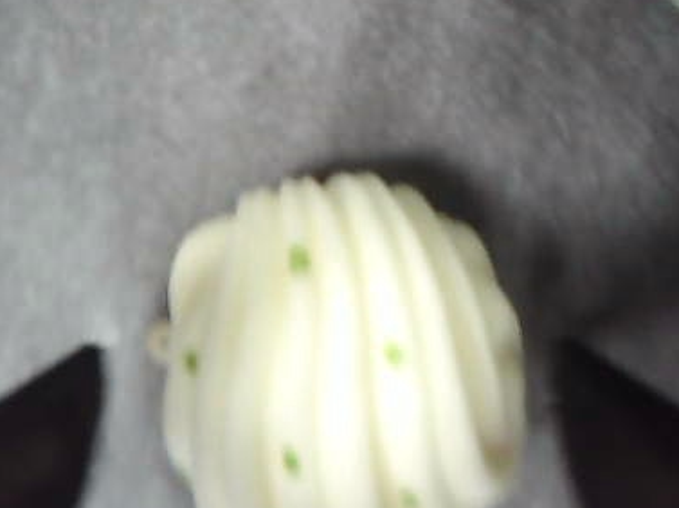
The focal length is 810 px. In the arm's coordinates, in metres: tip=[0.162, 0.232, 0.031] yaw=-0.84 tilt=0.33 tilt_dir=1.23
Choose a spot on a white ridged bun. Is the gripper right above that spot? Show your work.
White ridged bun: at (339, 375)
Where the gripper would land: (332, 369)
Error right in the picture ≈ 0.003 m
Error up in the picture ≈ 0.005 m
Picture right, in the arm's axes = (cos(yaw), sin(yaw)) = (cos(-0.84), sin(-0.84)) = (0.667, -0.745)
Picture up, in the arm's axes = (-sin(yaw), cos(yaw)) = (0.745, 0.667)
Move = error right · picture right + error up · picture up = 0.003 · (0.667, -0.745) + 0.005 · (0.745, 0.667) = (0.006, 0.001) m
Goal = tip + move = (0.162, 0.232) + (0.006, 0.001) = (0.168, 0.233) m
Distance to move = √(0.006² + 0.001²) = 0.006 m
Lined up (within 0.02 m)? 0.006 < 0.02, so yes
